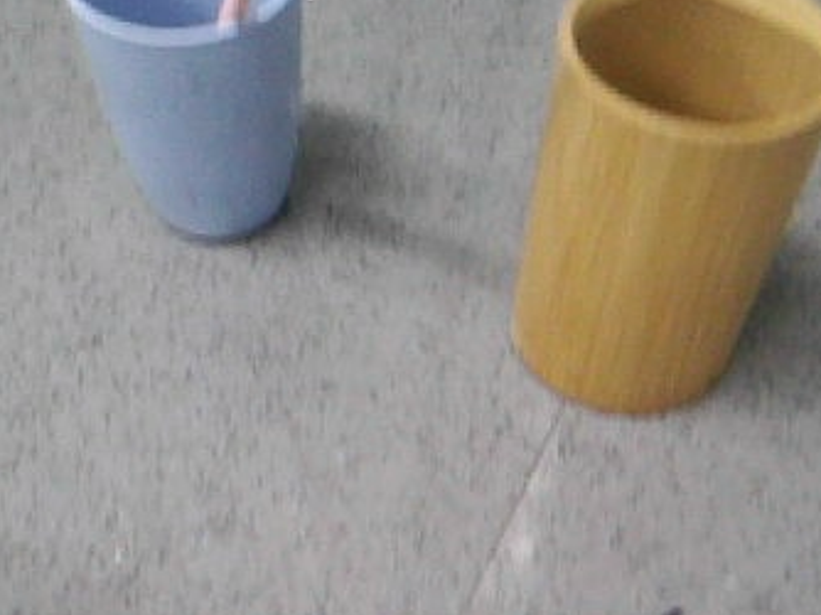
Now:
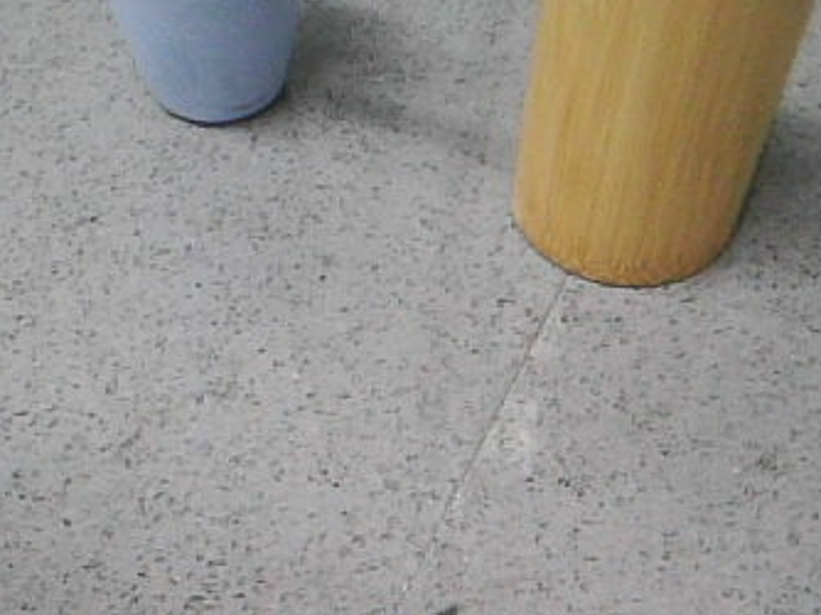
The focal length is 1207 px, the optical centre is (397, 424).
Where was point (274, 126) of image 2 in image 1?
[274, 243]
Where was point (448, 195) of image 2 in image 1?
[447, 316]
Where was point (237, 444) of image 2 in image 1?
[236, 581]
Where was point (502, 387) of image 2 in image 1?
[499, 522]
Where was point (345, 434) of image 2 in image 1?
[343, 571]
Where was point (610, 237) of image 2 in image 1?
[607, 371]
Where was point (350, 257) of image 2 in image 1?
[348, 382]
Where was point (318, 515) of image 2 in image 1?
out of view
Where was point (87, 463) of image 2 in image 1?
[87, 602]
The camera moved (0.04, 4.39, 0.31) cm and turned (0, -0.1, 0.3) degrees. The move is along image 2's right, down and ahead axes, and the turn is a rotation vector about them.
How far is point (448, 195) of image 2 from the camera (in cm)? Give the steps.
In image 1: (447, 316)
Lens distortion: small
Corrected for the turn = (447, 316) rotated by (0, 0.1, -0.3) degrees = (449, 316)
Parallax in y = 316 − 195 = 121 px
Pixels from centre = 316 − 424 = -108 px
Depth = (focal length × move down − pixels from centre × move ahead) / parallax = (1207 × 4.39 − (-108) × 0.31) / 121 = (5298.73 − (-33.48)) / 121 = 5332.21 / 121 = 44.1 cm
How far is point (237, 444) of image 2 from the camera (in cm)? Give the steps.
In image 1: (236, 581)
Lens distortion: small
Corrected for the turn = (236, 581) rotated by (0, 0.1, -0.3) degrees = (239, 582)
Parallax in y = 582 − 444 = 138 px
Pixels from centre = 582 − 424 = 158 px
Depth = (focal length × move down − pixels from centre × move ahead) / parallax = (1207 × 4.39 − 158 × 0.31) / 138 = (5298.73 − 48.98) / 138 = 5249.75 / 138 = 38.0 cm
